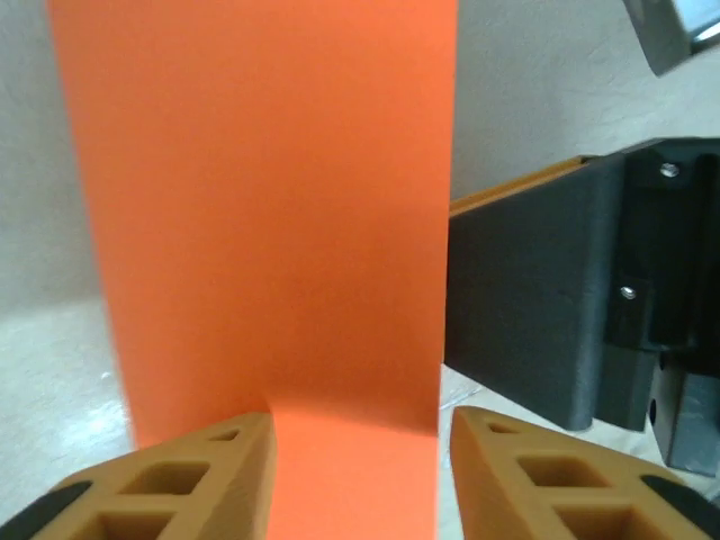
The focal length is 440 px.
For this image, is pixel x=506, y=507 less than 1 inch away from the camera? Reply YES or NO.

NO

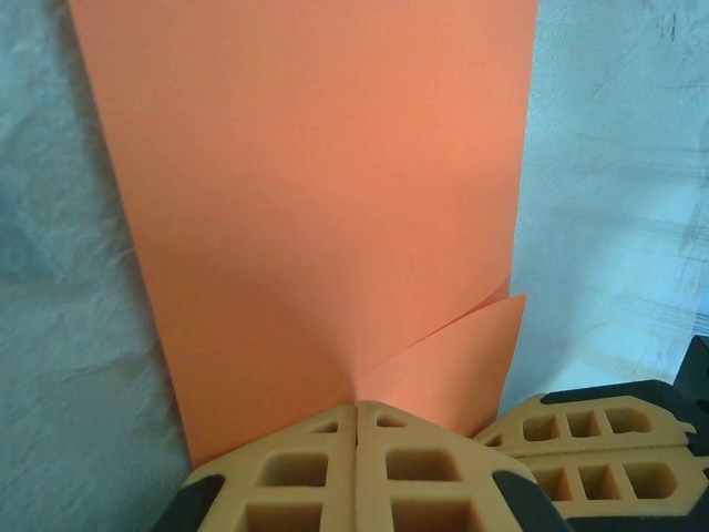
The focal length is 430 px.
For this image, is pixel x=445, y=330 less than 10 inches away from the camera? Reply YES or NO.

YES

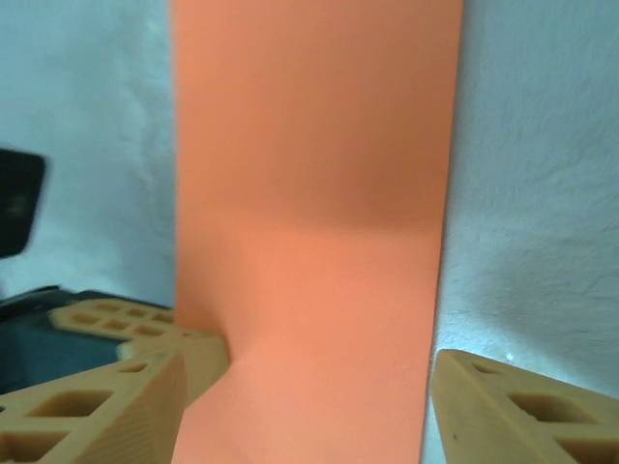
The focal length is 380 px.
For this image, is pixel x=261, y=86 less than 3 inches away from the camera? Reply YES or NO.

NO

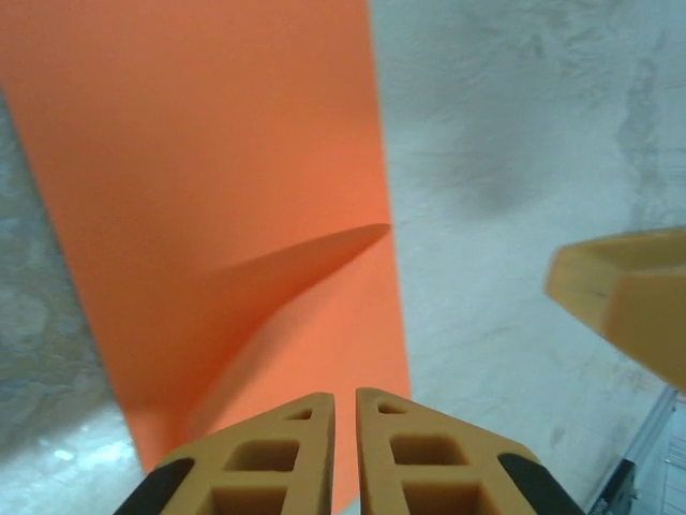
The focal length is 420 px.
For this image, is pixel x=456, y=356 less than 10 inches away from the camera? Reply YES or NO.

YES

